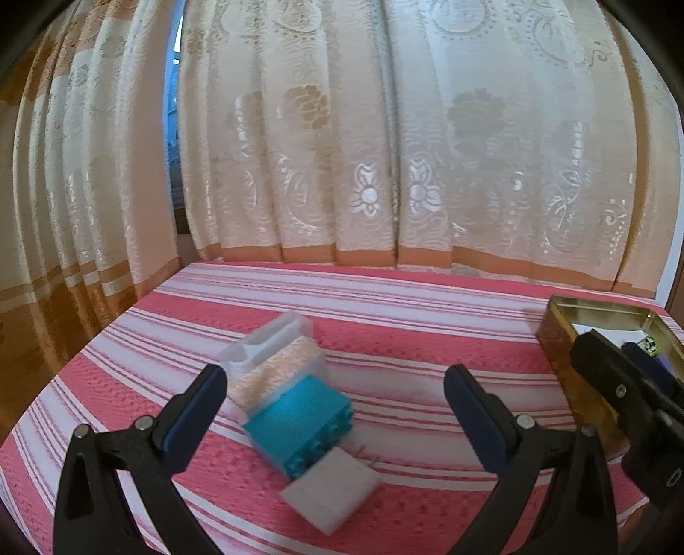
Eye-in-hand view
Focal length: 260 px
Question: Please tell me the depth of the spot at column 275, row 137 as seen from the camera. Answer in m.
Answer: 0.338 meters

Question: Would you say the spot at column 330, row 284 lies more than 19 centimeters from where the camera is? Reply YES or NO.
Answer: YES

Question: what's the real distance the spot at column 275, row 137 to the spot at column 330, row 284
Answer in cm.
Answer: 24.1 centimeters

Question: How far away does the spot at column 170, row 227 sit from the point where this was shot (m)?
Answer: 0.415 meters

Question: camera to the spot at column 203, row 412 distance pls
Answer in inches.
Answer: 3.1 inches

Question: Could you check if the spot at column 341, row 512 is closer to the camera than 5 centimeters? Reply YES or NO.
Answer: NO

